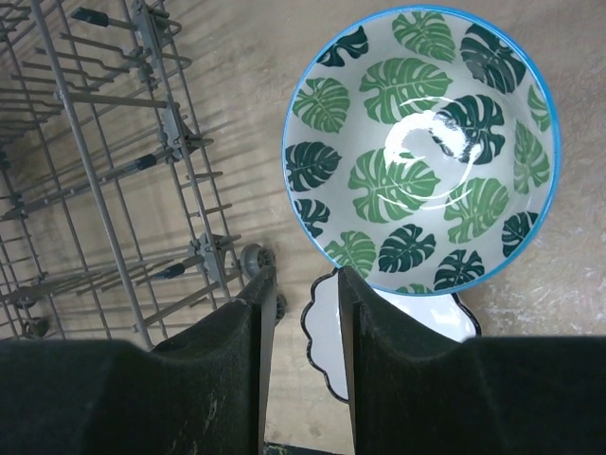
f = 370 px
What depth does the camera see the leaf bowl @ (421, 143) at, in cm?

Looks like 19.7 cm.

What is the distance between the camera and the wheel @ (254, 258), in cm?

That's 34.3 cm.

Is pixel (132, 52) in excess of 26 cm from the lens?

yes

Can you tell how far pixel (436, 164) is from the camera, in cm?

About 19.6 cm.

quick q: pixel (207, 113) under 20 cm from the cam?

no

